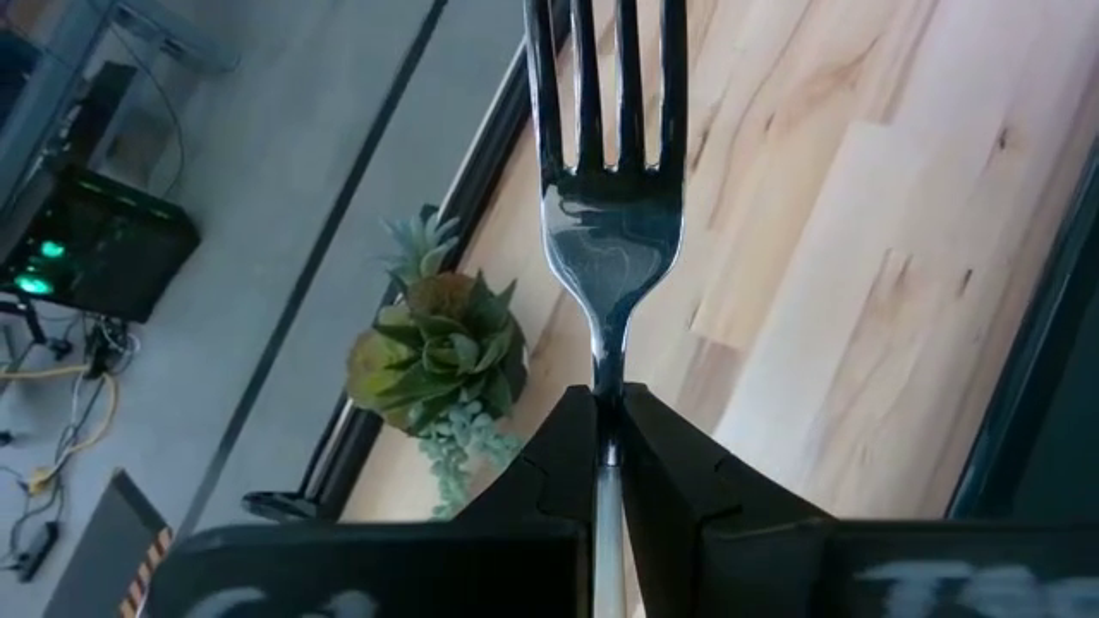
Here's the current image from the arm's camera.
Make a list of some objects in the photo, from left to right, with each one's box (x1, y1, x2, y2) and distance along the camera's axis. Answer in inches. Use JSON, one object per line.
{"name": "green succulent plant", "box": [347, 273, 520, 436], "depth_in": 11.4}
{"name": "green succulent plant", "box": [383, 211, 458, 287], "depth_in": 13.4}
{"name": "green succulent plant", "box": [419, 400, 522, 518], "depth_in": 12.3}
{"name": "dark green tray", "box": [948, 142, 1099, 522], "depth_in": 9.5}

